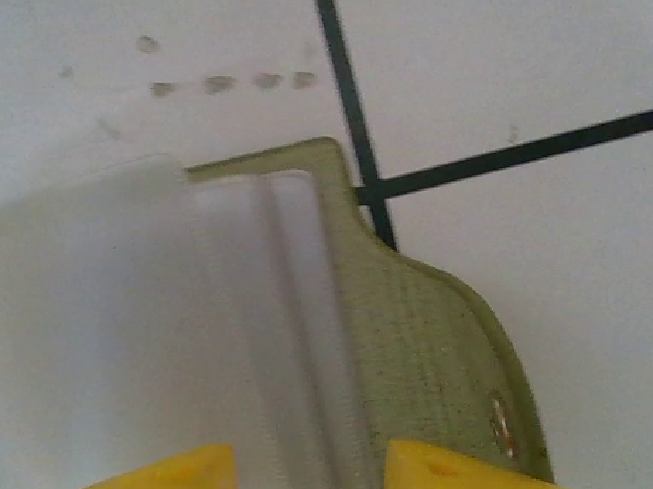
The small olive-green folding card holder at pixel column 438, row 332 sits 10.8 centimetres from the camera.
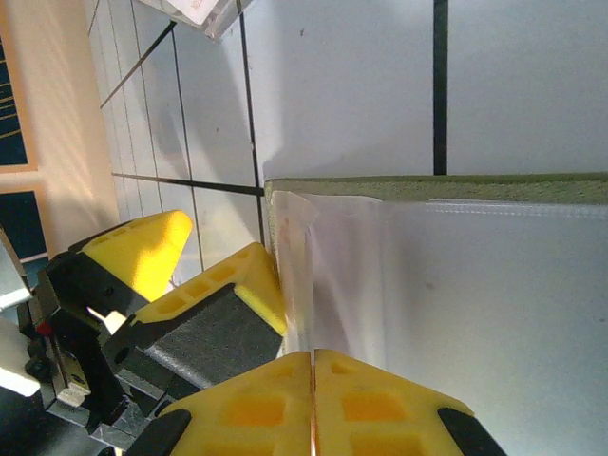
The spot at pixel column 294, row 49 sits 13.2 centimetres from the camera.
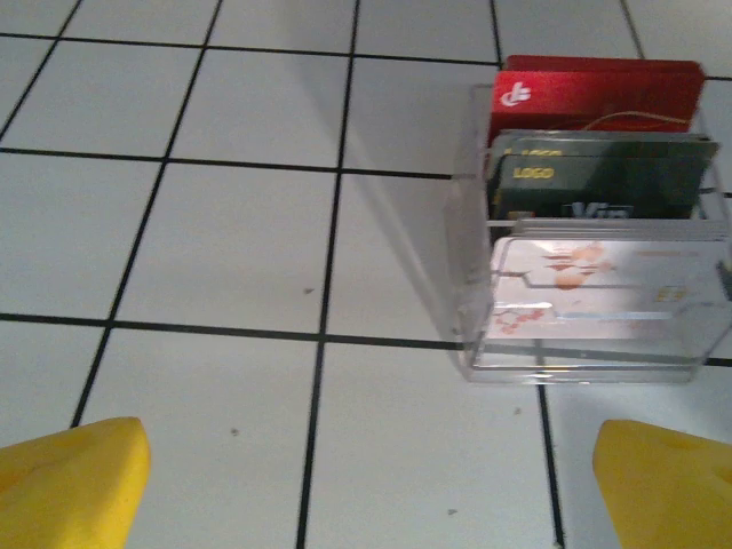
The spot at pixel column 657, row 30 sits 32.3 centimetres from the camera.
